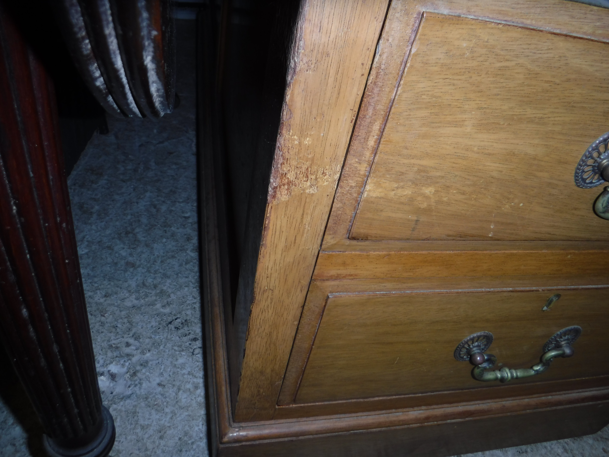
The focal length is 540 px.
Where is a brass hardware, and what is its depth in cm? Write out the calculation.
Position in the image: (505, 373)
Edges: (457, 359), (571, 347)
Span in the image = √((571 − 457)² + (359 − 347)²) = 115 px
True span ≈ 12.0 cm
Depth = focal length × true span ÷ span in the image = 540 × 12.0 ÷ 115 = 56.3 cm
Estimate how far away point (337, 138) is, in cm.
38.5
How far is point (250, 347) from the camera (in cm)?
49.6
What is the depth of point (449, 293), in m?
0.500
